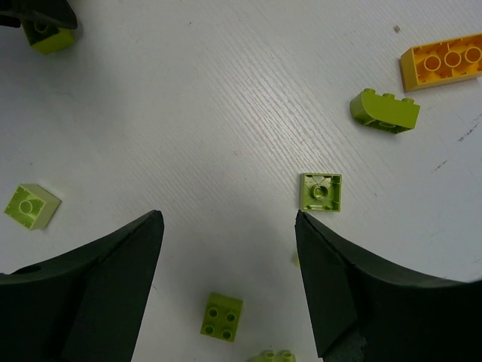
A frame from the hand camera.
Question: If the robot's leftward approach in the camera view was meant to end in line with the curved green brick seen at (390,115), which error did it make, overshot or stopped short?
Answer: overshot

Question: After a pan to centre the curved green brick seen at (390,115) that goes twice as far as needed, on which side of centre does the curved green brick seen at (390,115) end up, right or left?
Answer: left

